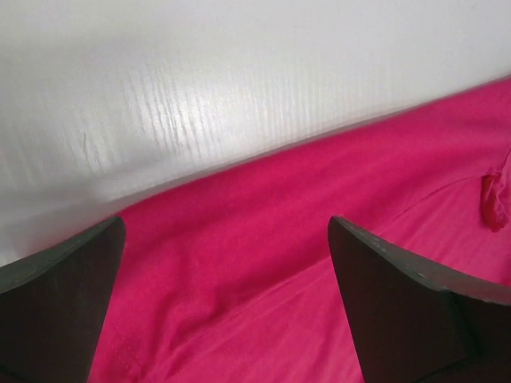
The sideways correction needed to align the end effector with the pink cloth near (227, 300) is 0.1 centimeters to the right.
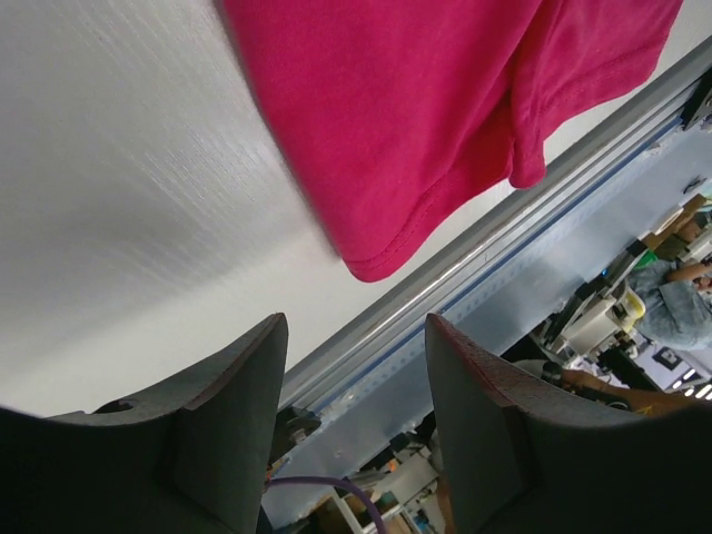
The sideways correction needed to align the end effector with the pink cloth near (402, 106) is 1.9 centimeters to the right.
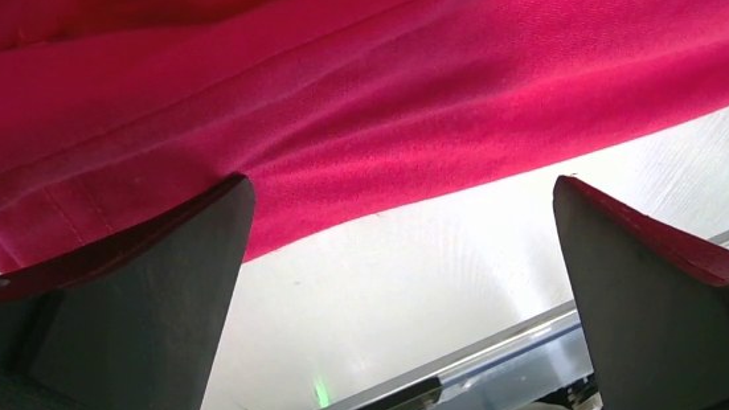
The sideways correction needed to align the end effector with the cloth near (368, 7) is 0.4 centimeters to the left.
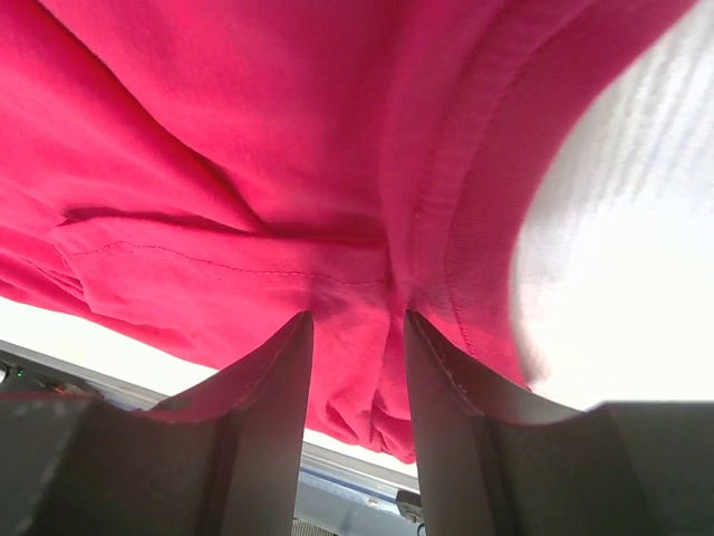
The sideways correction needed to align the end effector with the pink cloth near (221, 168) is 3.9 centimeters to the left.
